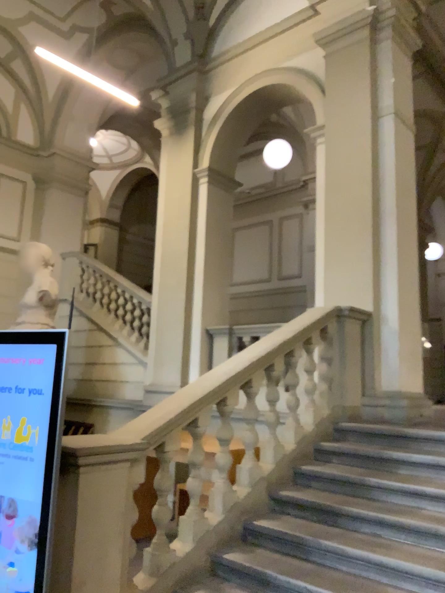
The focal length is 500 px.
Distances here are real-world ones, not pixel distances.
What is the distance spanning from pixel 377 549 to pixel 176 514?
46.1 inches

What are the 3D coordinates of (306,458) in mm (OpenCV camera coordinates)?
(644, 1281, 3900)

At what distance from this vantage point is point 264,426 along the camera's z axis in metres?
3.78

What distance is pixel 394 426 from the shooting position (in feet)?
13.0

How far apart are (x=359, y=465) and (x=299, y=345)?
3.43 feet

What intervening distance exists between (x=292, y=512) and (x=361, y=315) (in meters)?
2.03

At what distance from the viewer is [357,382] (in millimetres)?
4574

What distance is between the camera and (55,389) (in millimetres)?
2217

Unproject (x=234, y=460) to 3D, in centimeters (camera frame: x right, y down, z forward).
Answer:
(8, 128, 386)

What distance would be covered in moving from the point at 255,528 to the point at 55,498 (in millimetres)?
1527

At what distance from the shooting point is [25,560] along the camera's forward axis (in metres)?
2.12

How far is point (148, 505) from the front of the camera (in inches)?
111

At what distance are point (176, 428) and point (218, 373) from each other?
1.65 ft

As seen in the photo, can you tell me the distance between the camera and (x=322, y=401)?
4.39 meters

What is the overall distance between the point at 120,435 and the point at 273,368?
1.65 metres

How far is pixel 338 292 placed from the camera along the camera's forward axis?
4.98 metres

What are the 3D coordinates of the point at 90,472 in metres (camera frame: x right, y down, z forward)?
(-0.65, 0.87, 2.44)

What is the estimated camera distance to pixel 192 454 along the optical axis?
3.12 meters
